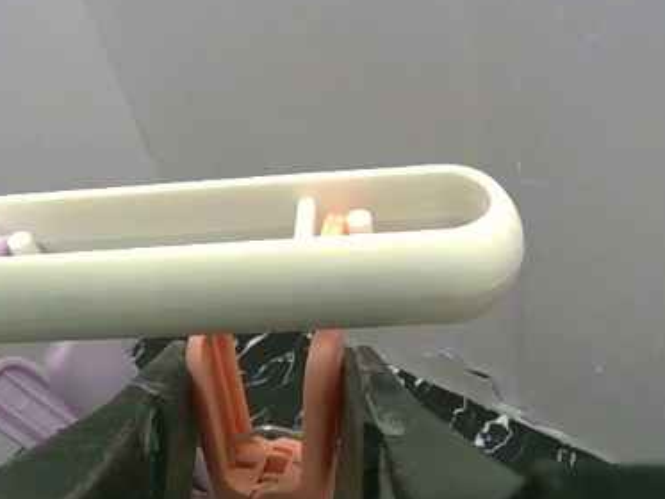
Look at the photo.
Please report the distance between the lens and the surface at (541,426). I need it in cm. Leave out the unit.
62.3
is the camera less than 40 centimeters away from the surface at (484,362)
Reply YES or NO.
NO.
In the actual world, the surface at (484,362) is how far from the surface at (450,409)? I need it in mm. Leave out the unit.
58
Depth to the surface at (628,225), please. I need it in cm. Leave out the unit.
46.0
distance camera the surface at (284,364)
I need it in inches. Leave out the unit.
29.1
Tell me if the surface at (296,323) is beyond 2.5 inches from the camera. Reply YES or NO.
YES.
